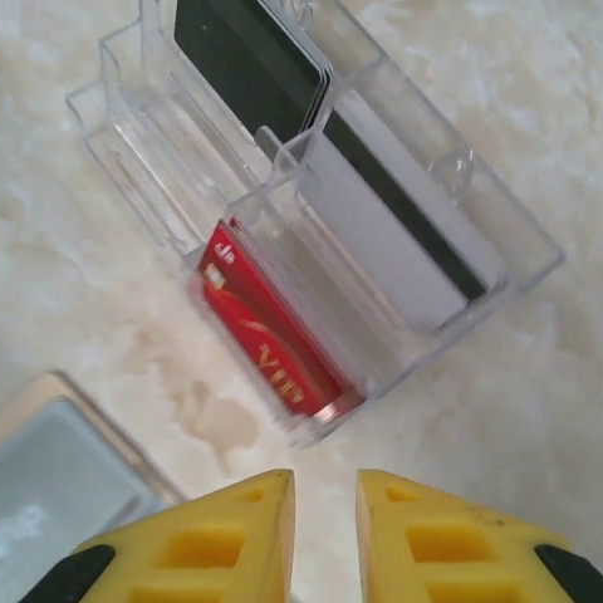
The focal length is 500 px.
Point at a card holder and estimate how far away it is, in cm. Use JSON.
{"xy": [356, 304], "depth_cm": 25.5}
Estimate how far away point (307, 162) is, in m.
0.20
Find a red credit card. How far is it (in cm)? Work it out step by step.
Location: (255, 313)
Edges: (209, 243), (331, 418)
Apparent span = √((331 − 209)² + (418 − 243)²) = 213 px
Actual span ≈ 9.0 cm
Distance from the camera = focal length × actual span / apparent span = 500 × 9.0 / 213 = 21.1 cm
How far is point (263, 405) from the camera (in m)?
0.23
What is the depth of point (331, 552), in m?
0.22
